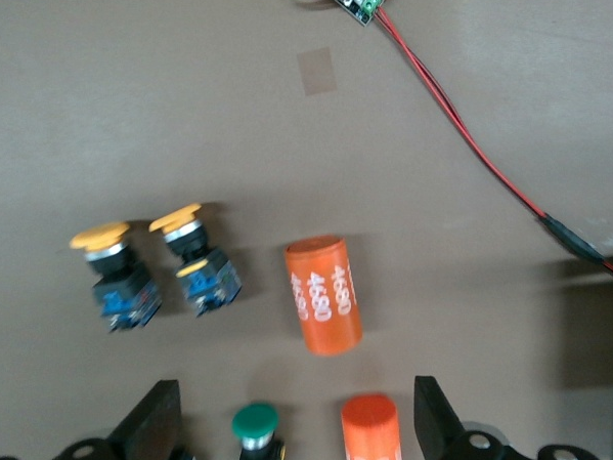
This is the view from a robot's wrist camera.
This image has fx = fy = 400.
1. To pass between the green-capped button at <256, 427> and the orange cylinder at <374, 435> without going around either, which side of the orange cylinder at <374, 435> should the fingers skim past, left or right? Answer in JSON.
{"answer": "left"}
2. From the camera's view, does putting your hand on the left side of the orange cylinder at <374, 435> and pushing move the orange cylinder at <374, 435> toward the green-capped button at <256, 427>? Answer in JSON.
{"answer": "no"}
